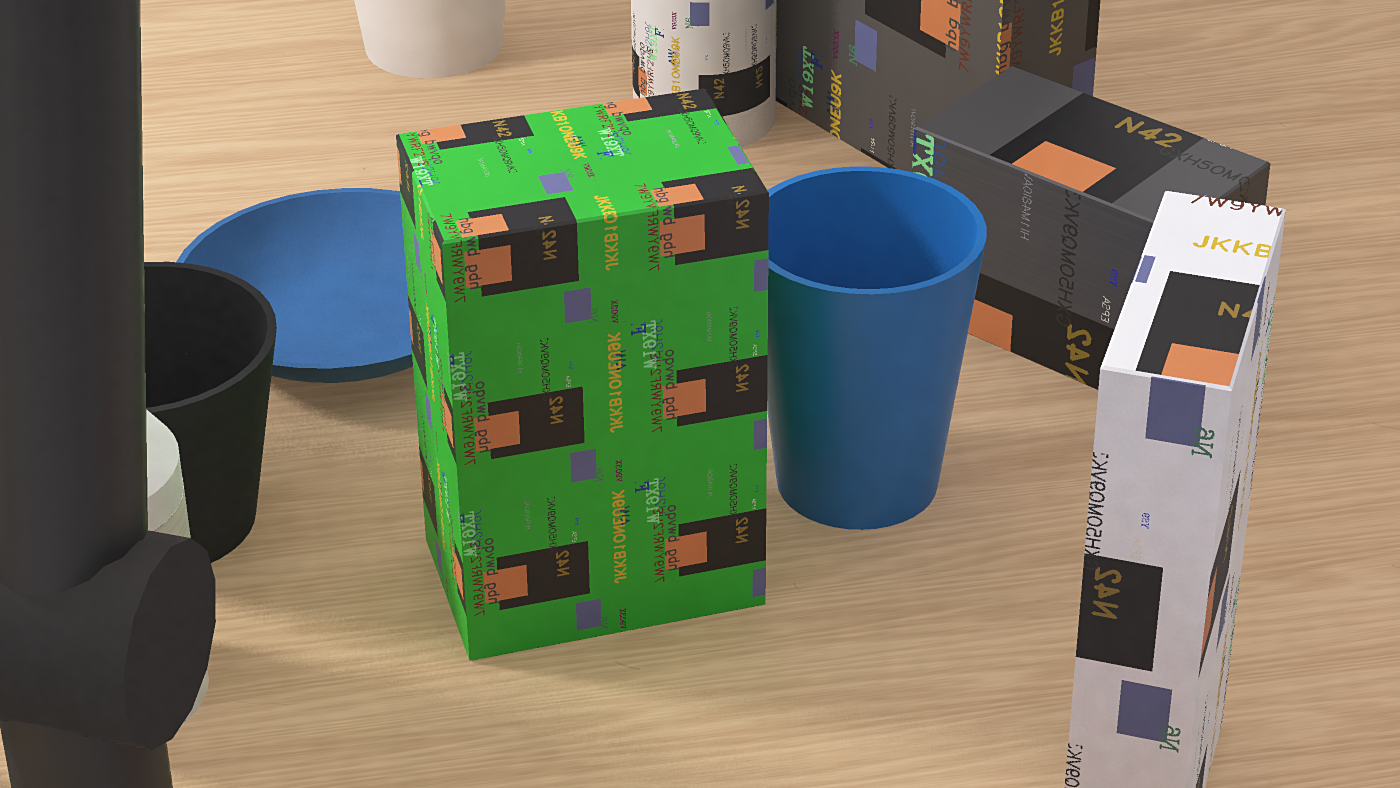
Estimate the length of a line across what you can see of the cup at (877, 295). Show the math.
True size ≈ 12.3 cm
Edges: (877, 167), (877, 528)
Apparent size = 528 − 167 = 361 px
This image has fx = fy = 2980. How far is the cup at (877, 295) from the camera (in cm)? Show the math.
Depth = focal length × true size ÷ apparent size = 2980 × 12.3 ÷ 361 = 101.5 cm
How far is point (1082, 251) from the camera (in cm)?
105.6
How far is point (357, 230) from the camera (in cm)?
115.0
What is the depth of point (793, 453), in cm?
100.5
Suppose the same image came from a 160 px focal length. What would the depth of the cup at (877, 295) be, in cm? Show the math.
Depth = focal length × true size ÷ apparent size = 160 × 12.3 ÷ 361 = 5.5 cm
